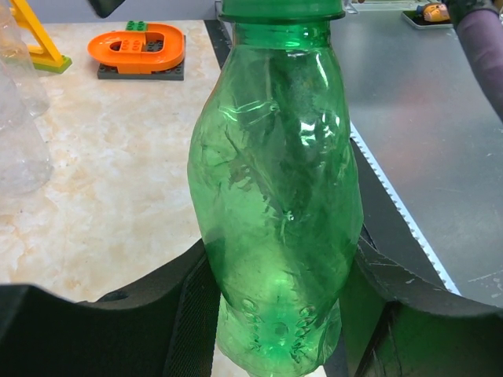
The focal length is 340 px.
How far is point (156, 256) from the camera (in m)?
0.349
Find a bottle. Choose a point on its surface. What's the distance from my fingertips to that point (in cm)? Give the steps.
Where the fingertips would meet: pixel (282, 232), depth ~ 14.9 cm
Bottle: pixel (275, 190), depth ~ 9.1 cm
Forward = object depth - fingertip depth = 9.1 - 14.9 = -5.8 cm
Right of the fingertips ~ -0.2 cm
Down from the fingertips ~ -1.9 cm
Distance = sqrt(forward**2 + right**2 + down**2) = sqrt((-5.8)**2 + (-0.2)**2 + (-1.9)**2) = 6.1 cm
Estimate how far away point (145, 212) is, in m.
0.380
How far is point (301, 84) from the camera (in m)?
0.087
